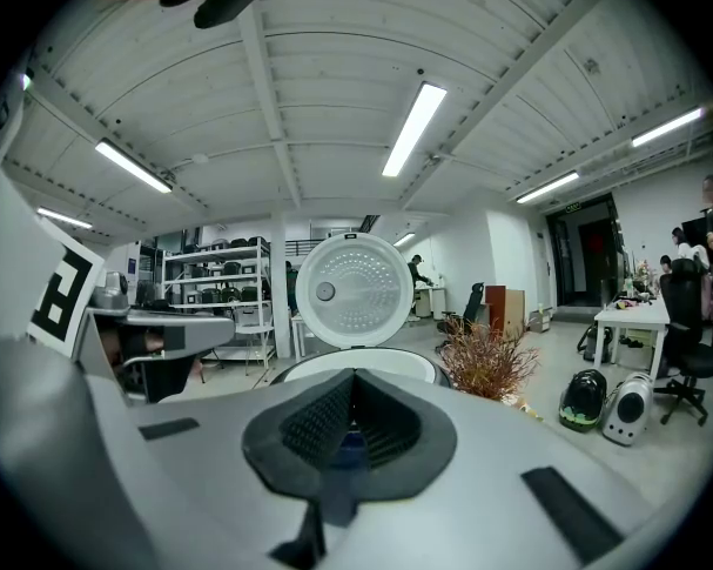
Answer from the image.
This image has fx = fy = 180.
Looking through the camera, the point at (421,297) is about 4.39 metres away.
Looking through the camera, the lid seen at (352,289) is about 0.41 metres away.
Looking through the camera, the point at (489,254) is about 2.62 metres away.
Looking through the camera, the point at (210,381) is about 1.77 metres away.
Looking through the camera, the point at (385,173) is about 1.88 metres away.
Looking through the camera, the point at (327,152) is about 1.93 metres away.
